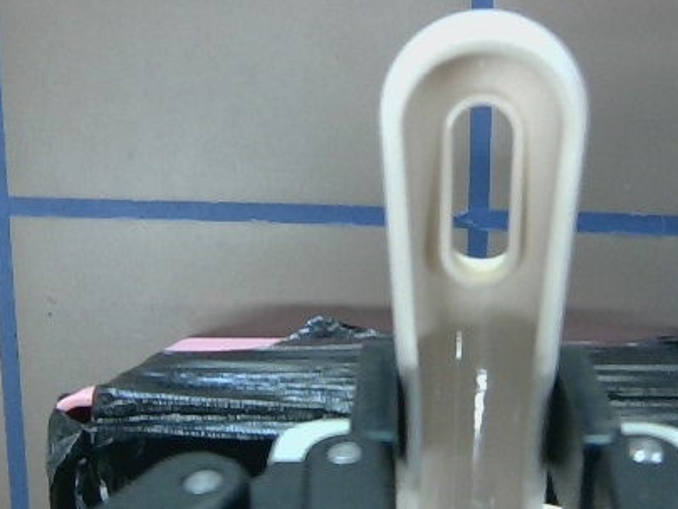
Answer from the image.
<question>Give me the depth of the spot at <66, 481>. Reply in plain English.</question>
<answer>As far as I can tell, the spot at <66, 481> is 282 millimeters from the camera.</answer>
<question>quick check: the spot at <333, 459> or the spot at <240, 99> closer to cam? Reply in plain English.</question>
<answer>Looking at the spot at <333, 459> and the spot at <240, 99>, what sits nearer the lens is the spot at <333, 459>.</answer>
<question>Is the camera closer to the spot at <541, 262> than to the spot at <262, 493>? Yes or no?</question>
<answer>No</answer>
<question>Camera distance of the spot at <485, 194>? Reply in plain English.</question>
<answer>The spot at <485, 194> lies at roughly 353 millimeters from the camera.</answer>
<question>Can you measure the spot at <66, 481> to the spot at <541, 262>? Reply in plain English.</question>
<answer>As the crow flies, the spot at <66, 481> to the spot at <541, 262> is 211 millimeters.</answer>
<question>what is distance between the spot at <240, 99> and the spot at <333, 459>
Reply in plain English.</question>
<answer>The distance from the spot at <240, 99> to the spot at <333, 459> is 270 millimeters.</answer>
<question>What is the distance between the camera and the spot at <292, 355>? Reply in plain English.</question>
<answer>Measured from the camera, the spot at <292, 355> is 301 millimeters away.</answer>
